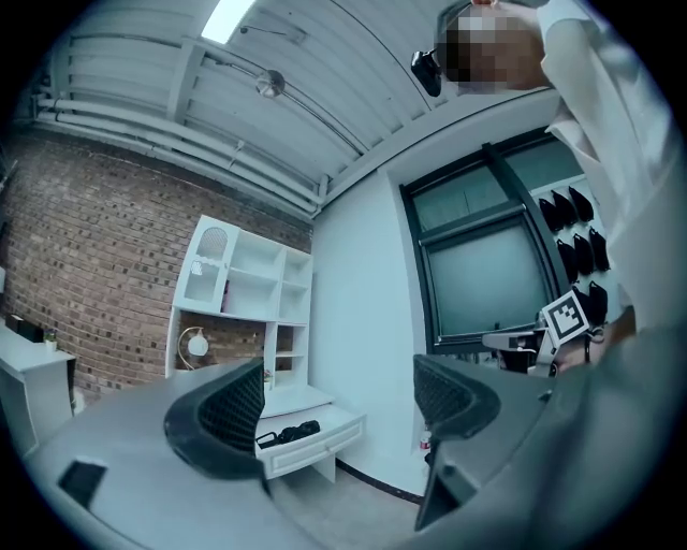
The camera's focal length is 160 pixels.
Is the point at (446, 273) nearer than 50 cm to the camera or not? Answer: Nope.
How much is the distance from the point at (446, 273) to the point at (199, 255)? Answer: 177.2 cm.
What is the Euclidean distance between the point at (288, 131) and the point at (304, 155)? Answer: 31.2 cm.
What's nearer the camera in this picture, the point at (288, 131) or the point at (304, 155)? Answer: The point at (288, 131).
What depth would a depth sensor at the camera report for the point at (479, 218)? Answer: 91.1 cm.
Tell me how far it is between the point at (449, 337) and the point at (479, 218). Answer: 86.7 cm.
